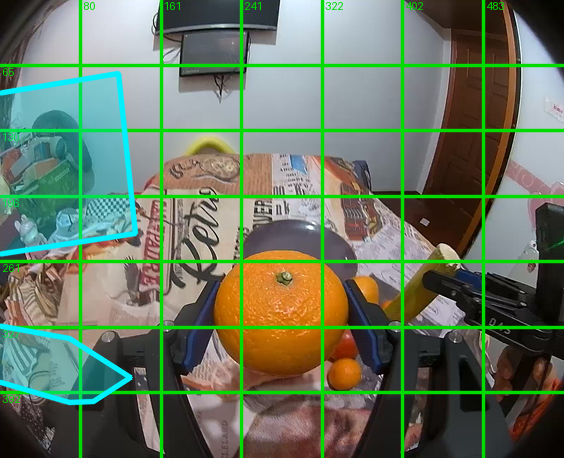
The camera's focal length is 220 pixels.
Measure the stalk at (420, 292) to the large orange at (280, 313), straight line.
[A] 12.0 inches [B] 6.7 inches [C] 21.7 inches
B
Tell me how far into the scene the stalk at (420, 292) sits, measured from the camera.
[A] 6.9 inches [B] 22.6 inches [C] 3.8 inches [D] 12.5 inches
A
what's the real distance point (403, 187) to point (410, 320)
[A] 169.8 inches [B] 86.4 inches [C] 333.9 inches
B
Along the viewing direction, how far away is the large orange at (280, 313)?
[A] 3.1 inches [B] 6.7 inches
A
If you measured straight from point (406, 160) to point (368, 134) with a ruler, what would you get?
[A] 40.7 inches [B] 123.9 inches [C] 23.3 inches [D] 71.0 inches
C
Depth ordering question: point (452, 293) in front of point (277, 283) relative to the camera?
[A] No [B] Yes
A
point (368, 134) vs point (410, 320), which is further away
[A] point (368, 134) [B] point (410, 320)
A
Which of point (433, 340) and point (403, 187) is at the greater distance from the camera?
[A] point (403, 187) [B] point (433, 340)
A
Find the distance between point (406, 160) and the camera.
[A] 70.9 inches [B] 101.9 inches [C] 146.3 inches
A
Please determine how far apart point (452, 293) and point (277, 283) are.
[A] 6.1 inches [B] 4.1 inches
A
